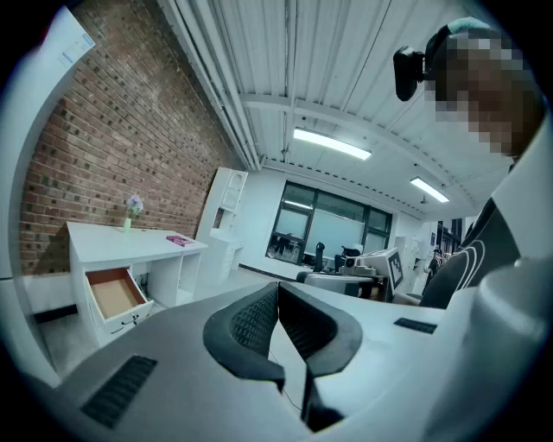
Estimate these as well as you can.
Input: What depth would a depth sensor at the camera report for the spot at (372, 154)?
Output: about 222 cm
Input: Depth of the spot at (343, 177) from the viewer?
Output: about 352 cm
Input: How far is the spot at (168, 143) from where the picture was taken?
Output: about 113 cm
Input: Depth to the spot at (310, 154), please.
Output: about 296 cm
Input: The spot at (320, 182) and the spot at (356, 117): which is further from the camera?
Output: the spot at (320, 182)
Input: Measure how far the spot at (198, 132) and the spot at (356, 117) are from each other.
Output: about 240 cm
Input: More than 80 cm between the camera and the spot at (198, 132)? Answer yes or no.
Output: yes
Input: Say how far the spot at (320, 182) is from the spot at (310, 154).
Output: about 101 cm
